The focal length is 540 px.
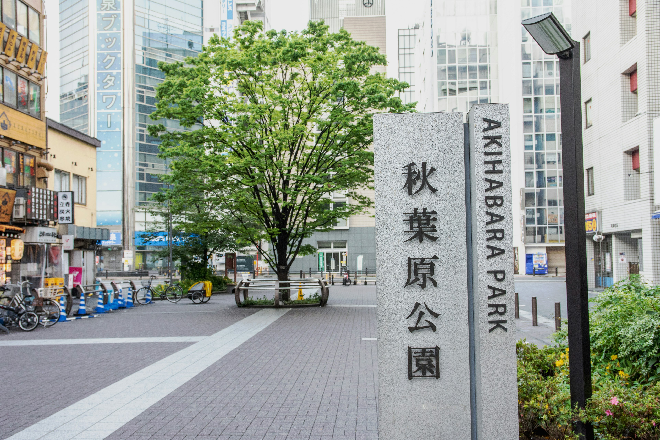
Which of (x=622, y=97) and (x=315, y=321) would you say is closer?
(x=315, y=321)

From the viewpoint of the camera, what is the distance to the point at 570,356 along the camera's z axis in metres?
4.45

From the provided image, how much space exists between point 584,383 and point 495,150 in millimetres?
2064

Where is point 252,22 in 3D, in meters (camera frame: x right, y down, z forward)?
(-2.86, -7.26, 19.78)

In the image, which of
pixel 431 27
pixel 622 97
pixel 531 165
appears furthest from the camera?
pixel 431 27

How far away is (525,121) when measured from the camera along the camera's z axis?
165 feet

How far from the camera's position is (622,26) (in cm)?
2339

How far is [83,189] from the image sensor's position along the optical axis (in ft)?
104

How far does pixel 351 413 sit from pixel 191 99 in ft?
49.0

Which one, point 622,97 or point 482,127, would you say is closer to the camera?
point 482,127

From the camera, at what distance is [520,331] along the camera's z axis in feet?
42.1

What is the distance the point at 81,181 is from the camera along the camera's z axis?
3138 centimetres

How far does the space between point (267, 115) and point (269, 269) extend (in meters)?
37.0

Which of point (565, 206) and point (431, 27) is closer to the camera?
point (565, 206)

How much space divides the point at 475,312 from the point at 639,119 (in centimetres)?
2117

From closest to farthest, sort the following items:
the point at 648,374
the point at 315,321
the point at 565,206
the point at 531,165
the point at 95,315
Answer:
the point at 565,206 → the point at 648,374 → the point at 315,321 → the point at 95,315 → the point at 531,165

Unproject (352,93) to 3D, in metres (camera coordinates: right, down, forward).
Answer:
(0.75, -4.29, 18.20)

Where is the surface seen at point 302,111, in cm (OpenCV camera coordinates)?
(-101, -403, 1995)

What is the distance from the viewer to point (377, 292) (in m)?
4.76

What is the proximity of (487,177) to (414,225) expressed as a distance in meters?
0.74

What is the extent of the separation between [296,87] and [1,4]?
1162 cm

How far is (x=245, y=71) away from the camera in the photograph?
18.9m

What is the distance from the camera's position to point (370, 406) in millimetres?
6645
